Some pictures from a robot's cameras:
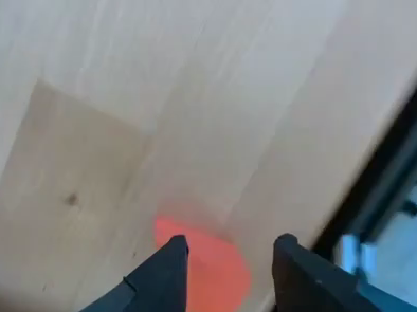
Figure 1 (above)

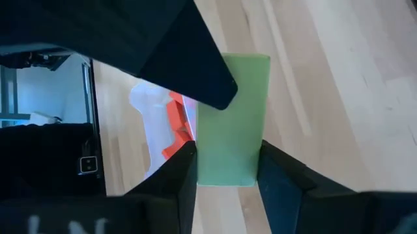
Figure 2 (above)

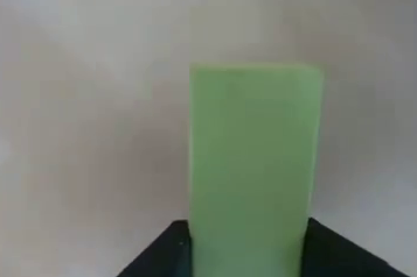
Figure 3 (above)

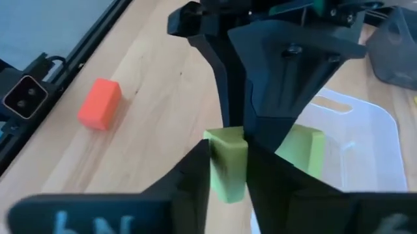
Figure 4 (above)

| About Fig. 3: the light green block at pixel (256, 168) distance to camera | 9 centimeters |
